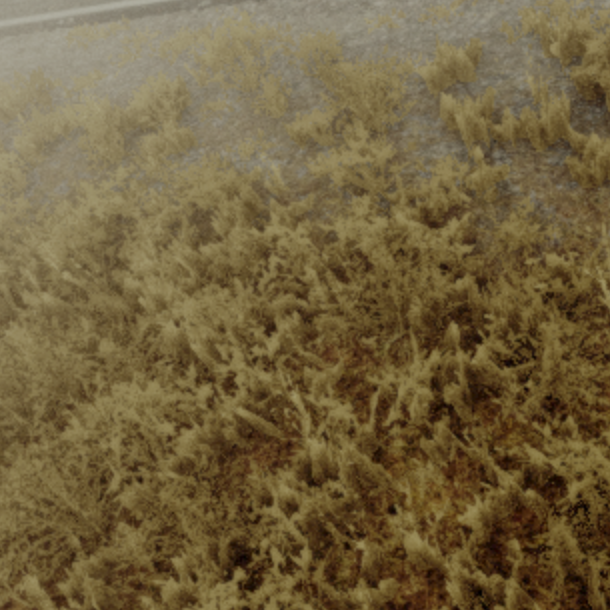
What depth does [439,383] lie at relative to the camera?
3720 mm

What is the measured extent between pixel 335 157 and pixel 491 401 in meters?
1.86

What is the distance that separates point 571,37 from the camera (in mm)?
4751

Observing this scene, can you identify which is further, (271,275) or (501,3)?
(501,3)

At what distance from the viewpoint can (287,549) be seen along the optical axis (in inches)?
136

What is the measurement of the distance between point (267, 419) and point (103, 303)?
1.43 m

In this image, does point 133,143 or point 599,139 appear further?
point 133,143

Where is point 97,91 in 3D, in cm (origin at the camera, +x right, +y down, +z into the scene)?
(-249, -256, 727)

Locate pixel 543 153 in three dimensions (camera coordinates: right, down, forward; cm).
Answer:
(168, -109, 441)

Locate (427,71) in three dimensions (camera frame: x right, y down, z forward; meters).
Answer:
(1.01, -1.93, 5.00)

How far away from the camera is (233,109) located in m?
6.00

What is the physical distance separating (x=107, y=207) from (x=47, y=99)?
285 centimetres

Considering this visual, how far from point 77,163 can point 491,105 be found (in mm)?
4141

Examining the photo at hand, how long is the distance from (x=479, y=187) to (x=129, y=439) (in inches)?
108

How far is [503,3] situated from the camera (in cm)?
567

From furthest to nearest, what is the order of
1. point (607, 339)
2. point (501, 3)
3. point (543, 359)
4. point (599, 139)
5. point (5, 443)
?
point (501, 3), point (5, 443), point (599, 139), point (607, 339), point (543, 359)

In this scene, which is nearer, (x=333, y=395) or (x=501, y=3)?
(x=333, y=395)

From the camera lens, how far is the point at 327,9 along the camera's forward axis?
673cm

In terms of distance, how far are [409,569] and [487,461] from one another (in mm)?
616

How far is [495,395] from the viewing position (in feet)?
12.2

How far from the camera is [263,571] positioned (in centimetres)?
361

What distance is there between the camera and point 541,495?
11.0ft

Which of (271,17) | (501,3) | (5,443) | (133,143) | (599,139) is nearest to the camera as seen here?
(599,139)
